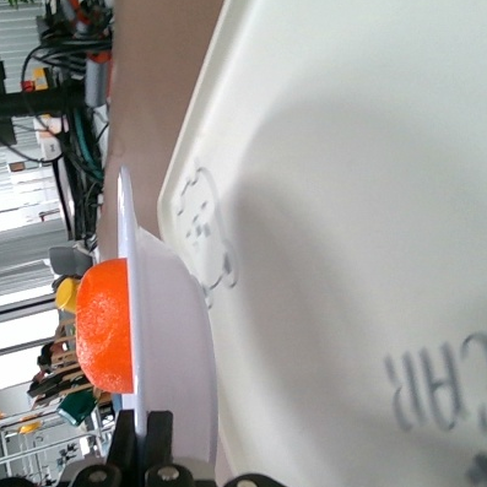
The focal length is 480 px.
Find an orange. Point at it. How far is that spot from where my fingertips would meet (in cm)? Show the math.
Where the fingertips would meet: pixel (145, 434), depth ≈ 16.4 cm
Orange: pixel (102, 297), depth ≈ 20.5 cm
Ahead = object depth − fingertip depth = 20.5 − 16.4 = 4.1 cm
Right of the fingertips ≈ -2.1 cm
Down from the fingertips ≈ -4.4 cm
Total distance = √(ahead² + right² + down²) = √(4.1² + (-2.1)² + (-4.4)²) = 6.4 cm
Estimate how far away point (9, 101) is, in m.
0.816
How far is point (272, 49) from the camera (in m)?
0.222
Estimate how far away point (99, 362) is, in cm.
20.3
